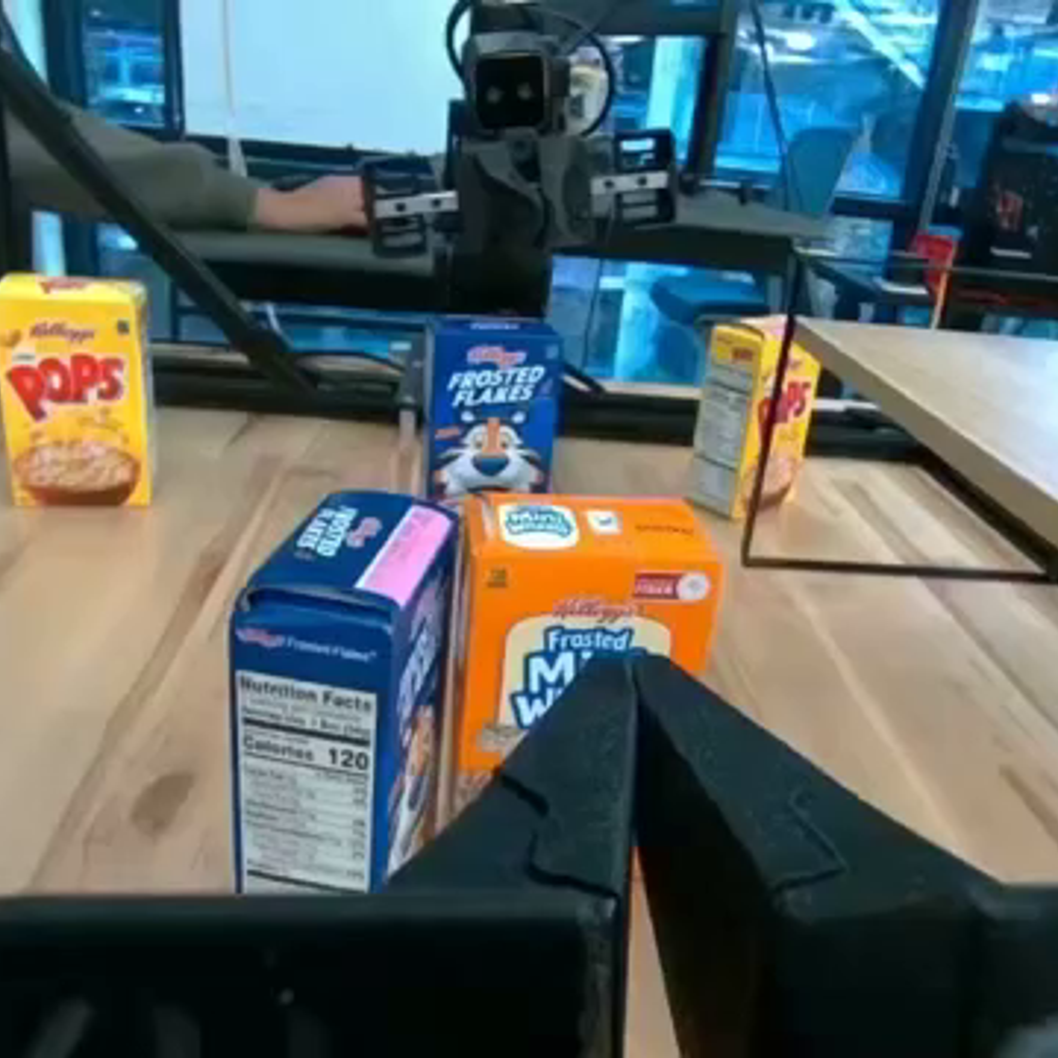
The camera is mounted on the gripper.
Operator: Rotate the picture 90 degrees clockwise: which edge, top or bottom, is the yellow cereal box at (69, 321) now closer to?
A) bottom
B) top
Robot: B) top
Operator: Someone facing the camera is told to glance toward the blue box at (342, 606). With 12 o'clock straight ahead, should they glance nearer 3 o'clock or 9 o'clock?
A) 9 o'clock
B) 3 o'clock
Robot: B) 3 o'clock
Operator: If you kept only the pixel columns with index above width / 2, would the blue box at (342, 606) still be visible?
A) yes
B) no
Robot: B) no
